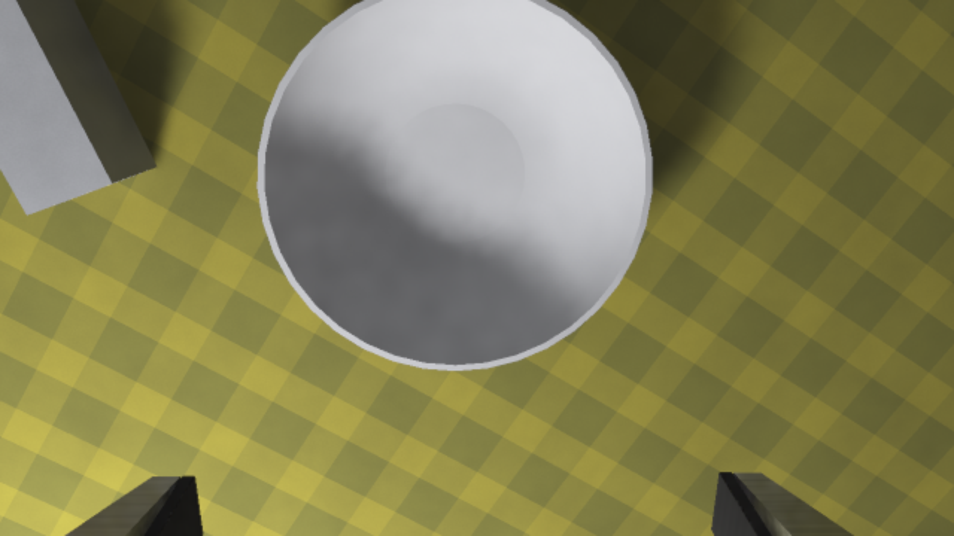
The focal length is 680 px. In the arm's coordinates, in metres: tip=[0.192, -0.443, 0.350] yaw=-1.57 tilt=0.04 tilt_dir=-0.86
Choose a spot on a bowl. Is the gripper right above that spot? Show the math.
Bowl: pixel (455, 177)
Going straight down, the gripper lands at: (443, 194)
Gap right in the picture ~ 0.005 m
Gap up in the picture ~ 0.009 m
Picture right, in the arm's axes = (cos(yaw), sin(yaw)) = (cos(-1.57), sin(-1.57)) = (0.001, -1.000)
Picture up, in the arm's axes = (-sin(yaw), cos(yaw)) = (1.000, 0.001)
Move = gap right * picture right + gap up * picture up = 0.005 * (0.001, -1.000) + 0.009 * (1.000, 0.001) = (0.009, -0.005) m
Target = tip + move = (0.192, -0.443) + (0.009, -0.005) = (0.201, -0.448) m
Distance to move = sqrt(0.009**2 + (-0.005)**2) = 0.010 m
Lined up (within 0.02 m)? 0.010 < 0.02, so yes
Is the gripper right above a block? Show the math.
Block: pixel (60, 107)
Going straight down, the gripper lands at: (443, 194)
Gap right in the picture ~ -0.159 m
Gap up in the picture ~ 0.045 m
Picture right, in the arm's axes = (cos(yaw), sin(yaw)) = (cos(-1.57), sin(-1.57)) = (0.001, -1.000)
Picture up, in the arm's axes = (-sin(yaw), cos(yaw)) = (1.000, 0.001)
Move = gap right * picture right + gap up * picture up = -0.159 * (0.001, -1.000) + 0.045 * (1.000, 0.001) = (0.045, 0.159) m
Target = tip + move = (0.192, -0.443) + (0.045, 0.159) = (0.237, -0.284) m
Distance to move = sqrt(0.045**2 + 0.159**2) = 0.165 m
Lined up (within 0.02 m)? 0.165 >= 0.02, so no
